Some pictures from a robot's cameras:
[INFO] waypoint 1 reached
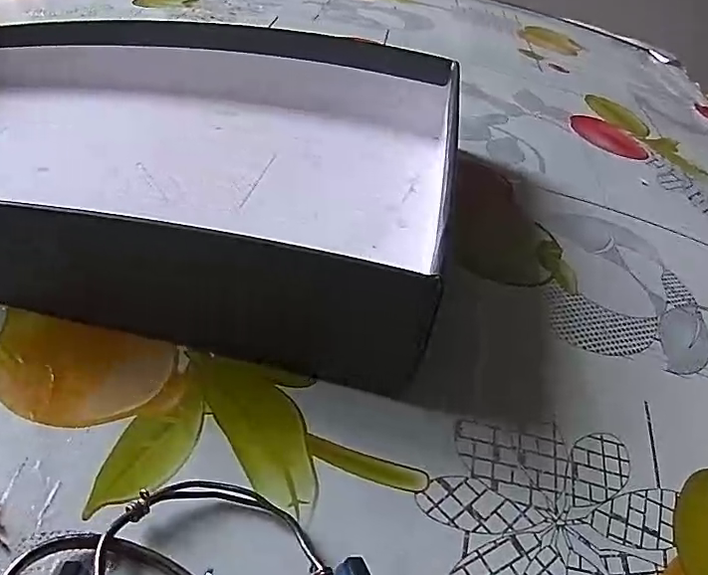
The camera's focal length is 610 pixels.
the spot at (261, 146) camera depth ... 25.3 centimetres.
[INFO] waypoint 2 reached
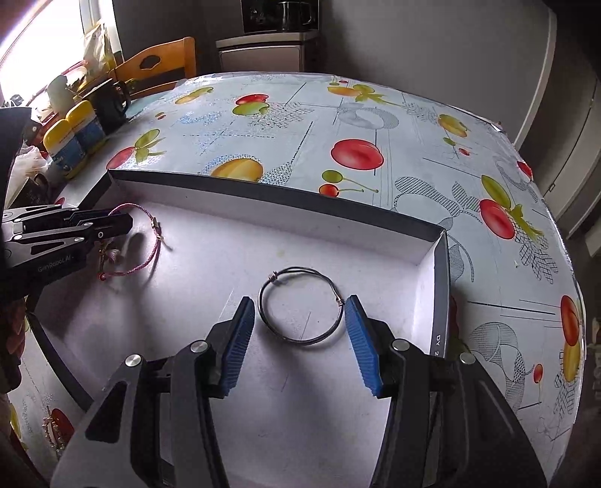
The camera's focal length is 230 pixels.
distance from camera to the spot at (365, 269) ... 14.5 centimetres.
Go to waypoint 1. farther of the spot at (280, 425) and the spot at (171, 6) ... The spot at (171, 6).
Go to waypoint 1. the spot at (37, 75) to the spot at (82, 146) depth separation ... 4.9 centimetres.
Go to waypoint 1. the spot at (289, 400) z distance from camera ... 15.6 centimetres.
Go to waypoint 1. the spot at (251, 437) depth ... 14.6 centimetres.
